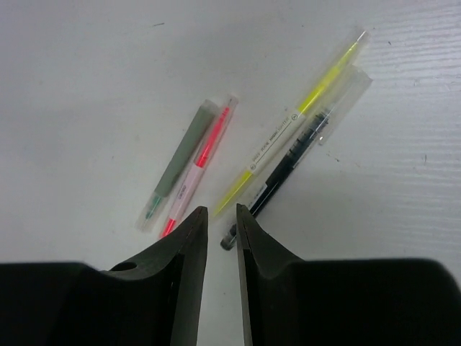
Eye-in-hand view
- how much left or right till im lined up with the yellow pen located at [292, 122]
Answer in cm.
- right: 4.2cm
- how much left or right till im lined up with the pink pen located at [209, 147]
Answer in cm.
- left: 1.0cm
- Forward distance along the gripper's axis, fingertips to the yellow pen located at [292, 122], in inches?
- 2.2in
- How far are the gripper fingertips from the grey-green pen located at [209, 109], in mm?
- 79mm
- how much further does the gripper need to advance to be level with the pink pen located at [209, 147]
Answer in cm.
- 6.1cm
